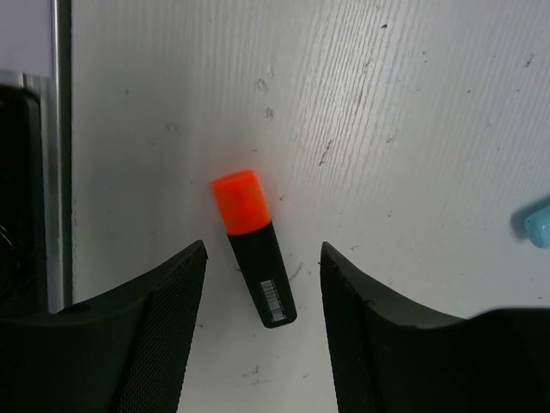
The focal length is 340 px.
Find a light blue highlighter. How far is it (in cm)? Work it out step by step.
Location: (534, 230)
Edges: (537, 212), (537, 246)
Apparent size = 246 - 212 = 34 px
Real size ~ 2.2 cm
Depth = focal length * real size / apparent size = 340 * 2.2 / 34 = 22.0 cm
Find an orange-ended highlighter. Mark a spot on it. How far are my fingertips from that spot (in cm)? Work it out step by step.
Where the fingertips would meet: at (260, 249), depth ~ 14.9 cm
Orange-ended highlighter: at (237, 191), depth ~ 18.7 cm
Ahead = object depth - fingertip depth = 18.7 - 14.9 = 3.8 cm
Right of the fingertips ~ -1.5 cm
Down from the fingertips ~ -2.8 cm
Distance = sqrt(ahead**2 + right**2 + down**2) = sqrt(3.8**2 + (-1.5)**2 + (-2.8)**2) = 5.0 cm
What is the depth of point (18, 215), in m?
0.19
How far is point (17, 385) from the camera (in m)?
0.05
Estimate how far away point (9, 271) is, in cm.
18.4
